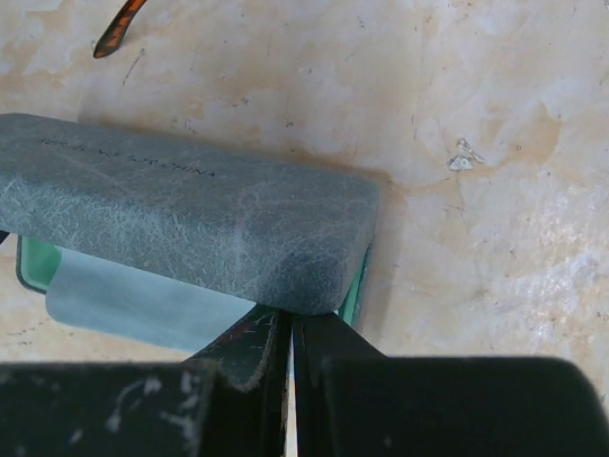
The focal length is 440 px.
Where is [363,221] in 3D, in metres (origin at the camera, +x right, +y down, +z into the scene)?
(0.016, -0.002, 0.124)

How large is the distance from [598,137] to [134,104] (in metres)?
0.18

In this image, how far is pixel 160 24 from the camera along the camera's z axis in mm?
187

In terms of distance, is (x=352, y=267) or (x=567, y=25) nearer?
(x=352, y=267)

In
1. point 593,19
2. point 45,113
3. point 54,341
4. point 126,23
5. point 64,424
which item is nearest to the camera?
point 64,424

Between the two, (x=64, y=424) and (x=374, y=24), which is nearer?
(x=64, y=424)

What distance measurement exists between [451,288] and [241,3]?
5.55 inches

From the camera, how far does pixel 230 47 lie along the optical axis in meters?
0.18

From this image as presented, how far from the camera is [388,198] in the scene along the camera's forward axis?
0.564 ft

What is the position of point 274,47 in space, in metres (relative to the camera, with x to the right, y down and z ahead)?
(-0.012, -0.072, 0.175)

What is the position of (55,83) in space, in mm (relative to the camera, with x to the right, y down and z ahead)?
(-118, -69, 207)

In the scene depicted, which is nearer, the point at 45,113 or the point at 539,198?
the point at 539,198

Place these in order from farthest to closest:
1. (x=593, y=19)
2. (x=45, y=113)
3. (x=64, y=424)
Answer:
(x=45, y=113) → (x=593, y=19) → (x=64, y=424)

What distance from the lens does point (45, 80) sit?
20.8 centimetres

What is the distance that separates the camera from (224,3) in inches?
7.02

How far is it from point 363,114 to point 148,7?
0.11 metres

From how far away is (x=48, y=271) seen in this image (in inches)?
7.81

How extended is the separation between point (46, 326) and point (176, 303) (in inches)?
3.85

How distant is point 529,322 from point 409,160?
0.248ft

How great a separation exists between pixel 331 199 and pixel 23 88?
0.18m

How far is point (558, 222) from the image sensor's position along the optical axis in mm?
156

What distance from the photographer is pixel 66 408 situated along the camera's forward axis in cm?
3.2

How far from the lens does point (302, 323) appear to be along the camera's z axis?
98mm
